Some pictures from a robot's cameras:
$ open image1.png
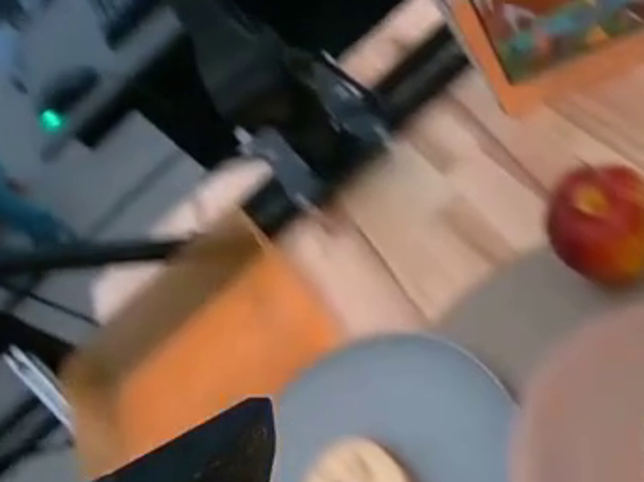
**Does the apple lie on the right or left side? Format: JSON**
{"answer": "right"}

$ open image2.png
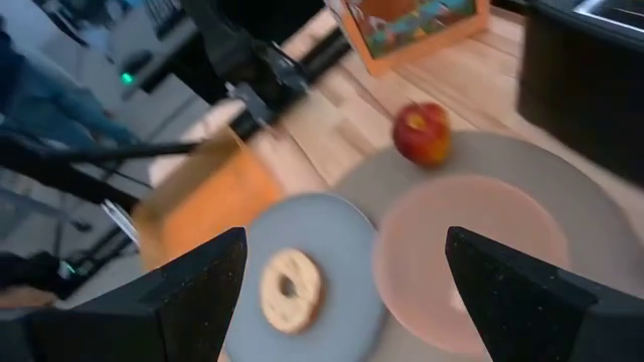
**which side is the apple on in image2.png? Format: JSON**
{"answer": "right"}

